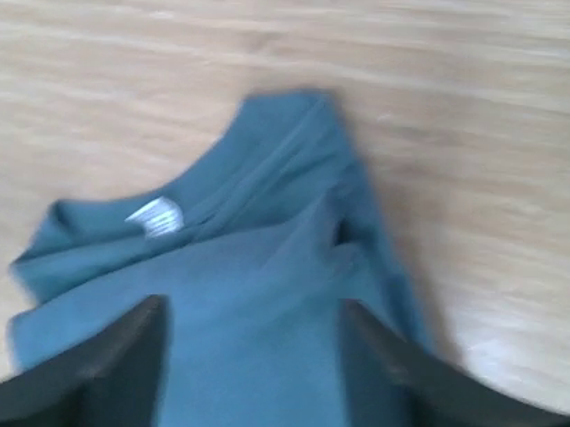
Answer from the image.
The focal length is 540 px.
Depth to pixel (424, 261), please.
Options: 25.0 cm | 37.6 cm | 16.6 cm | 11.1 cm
25.0 cm
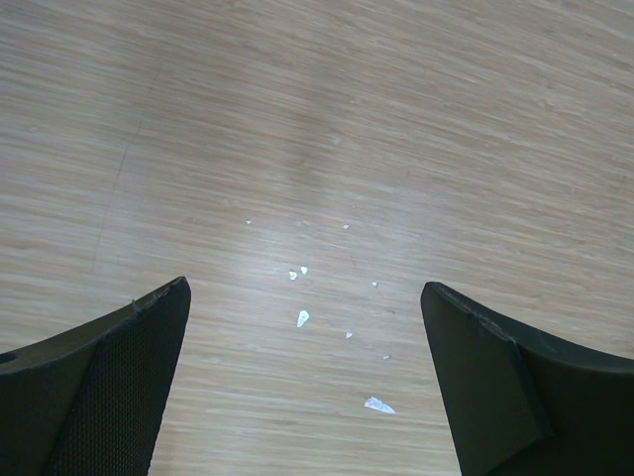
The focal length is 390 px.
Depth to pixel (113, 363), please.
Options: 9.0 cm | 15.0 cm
9.0 cm
